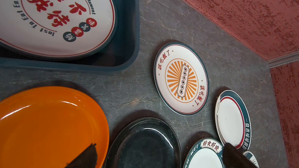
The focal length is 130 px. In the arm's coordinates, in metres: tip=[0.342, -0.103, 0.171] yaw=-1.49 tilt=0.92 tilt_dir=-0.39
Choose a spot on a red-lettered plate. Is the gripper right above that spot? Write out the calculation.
Red-lettered plate: pixel (43, 4)
Going straight down, the gripper lands at: (111, 136)
Gap right in the picture ~ -0.131 m
Gap up in the picture ~ 0.195 m
Picture right, in the arm's axes = (cos(yaw), sin(yaw)) = (cos(-1.49), sin(-1.49)) = (0.081, -0.997)
Picture up, in the arm's axes = (-sin(yaw), cos(yaw)) = (0.997, 0.081)
Move = gap right * picture right + gap up * picture up = -0.131 * (0.081, -0.997) + 0.195 * (0.997, 0.081) = (0.184, 0.146) m
New position = tip + move = (0.342, -0.103) + (0.184, 0.146) = (0.526, 0.043) m
Distance to move = sqrt(0.184**2 + 0.146**2) = 0.235 m
Lined up (within 0.02 m)? 0.235 >= 0.02, so no
